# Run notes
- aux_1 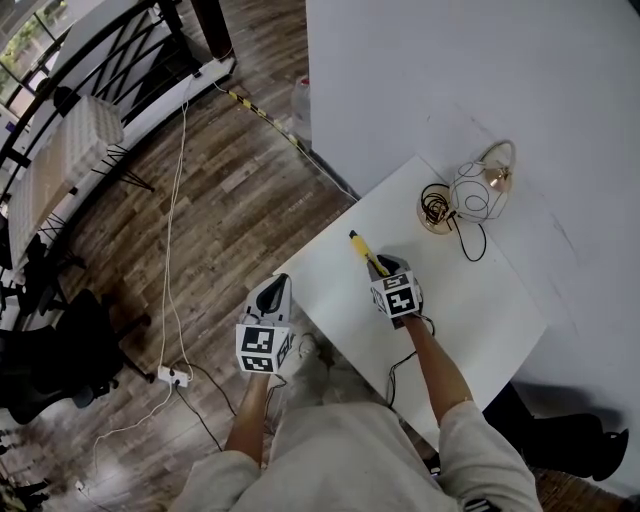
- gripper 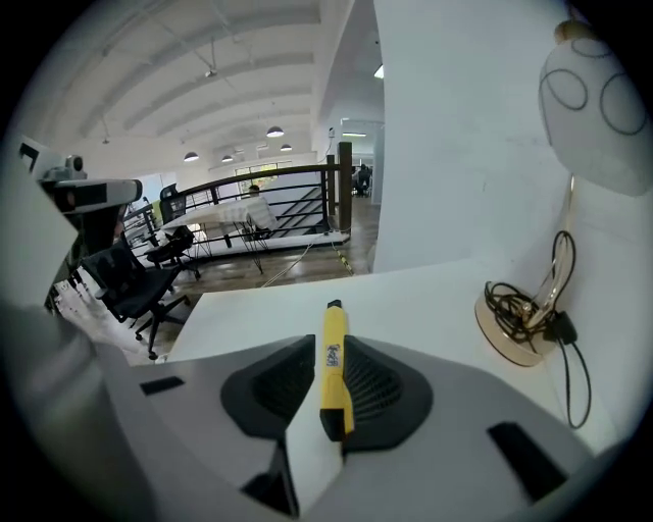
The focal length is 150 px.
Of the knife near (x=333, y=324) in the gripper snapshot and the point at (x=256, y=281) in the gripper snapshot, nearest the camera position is the knife near (x=333, y=324) in the gripper snapshot.
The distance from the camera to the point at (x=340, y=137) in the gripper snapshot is 346 cm.
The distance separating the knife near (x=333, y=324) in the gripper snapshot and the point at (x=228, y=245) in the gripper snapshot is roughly 235 cm.
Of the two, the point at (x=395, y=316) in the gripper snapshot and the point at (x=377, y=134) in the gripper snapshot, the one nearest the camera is the point at (x=395, y=316) in the gripper snapshot.
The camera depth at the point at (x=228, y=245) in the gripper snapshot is 199 cm.
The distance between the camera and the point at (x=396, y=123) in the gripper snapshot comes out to 49 cm.
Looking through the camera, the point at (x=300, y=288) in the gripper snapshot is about 27 cm away.
